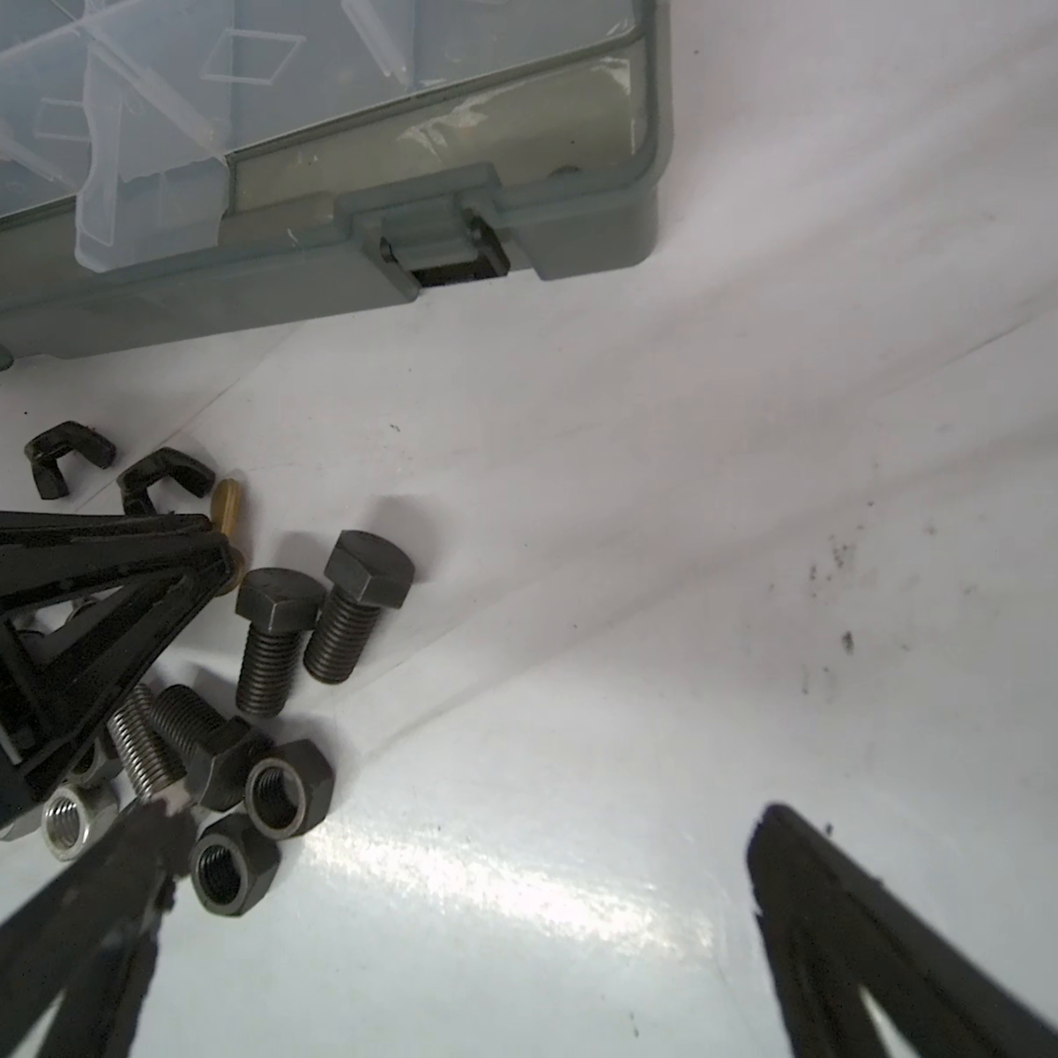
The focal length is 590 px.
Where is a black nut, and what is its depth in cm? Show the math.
Pixel: (234, 861)
Edge pixels: (199, 901), (260, 834)
Size in pixels = sqrt((260 - 199)**2 + (901 - 834)**2) = 91 px
Real size ~ 2.7 cm
Depth = focal length * real size / size in pixels = 590 * 2.7 / 91 = 17.5 cm
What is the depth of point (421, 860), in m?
0.172
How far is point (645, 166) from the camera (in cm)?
11.5
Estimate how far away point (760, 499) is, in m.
0.147
